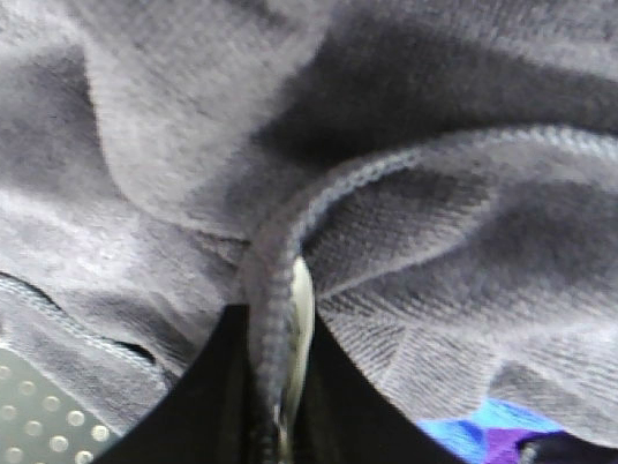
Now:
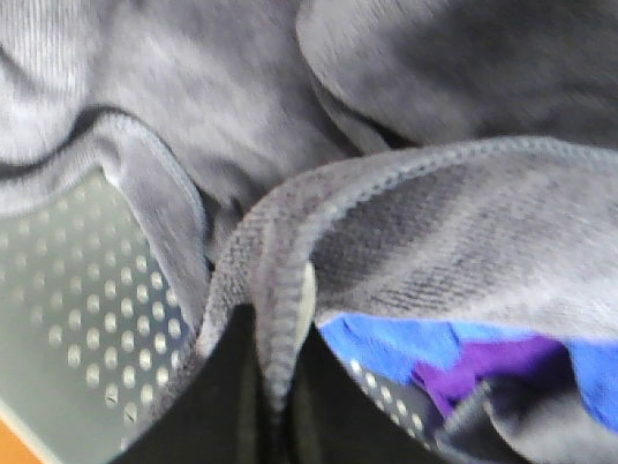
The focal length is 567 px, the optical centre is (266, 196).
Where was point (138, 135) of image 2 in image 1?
[3, 289]
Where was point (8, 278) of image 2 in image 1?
out of view
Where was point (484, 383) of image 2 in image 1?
[527, 449]
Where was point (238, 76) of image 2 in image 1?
[70, 213]
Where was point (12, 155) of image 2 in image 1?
out of view
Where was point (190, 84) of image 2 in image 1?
[22, 227]
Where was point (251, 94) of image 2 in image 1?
[98, 228]
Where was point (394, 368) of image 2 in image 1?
hidden
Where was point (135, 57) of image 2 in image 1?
out of view
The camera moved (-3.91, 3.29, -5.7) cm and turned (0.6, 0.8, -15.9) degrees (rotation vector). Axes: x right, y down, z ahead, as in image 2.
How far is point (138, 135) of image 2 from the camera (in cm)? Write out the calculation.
Match in image 1: (3, 289)
Lens distortion: small
Without the rotation = (3, 289) rotated by (-0.6, -0.8, 15.9) degrees = (-23, 218)
Shift in x = -23 - 138 = -161 px
Pixels from centre = -23 - 266 = -289 px
Depth = (focal length * move right - pixels from centre * move ahead) / shift = (567 * (-3.91) - (-289) * (-5.7)) / (-161) = (-2216.97 - 1647.3) / (-161) = -3864.27 / (-161) = 24.0 cm
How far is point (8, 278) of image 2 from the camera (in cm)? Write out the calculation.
Match in image 1: out of view, so can't triangulate
Depth ~ 21.0 cm
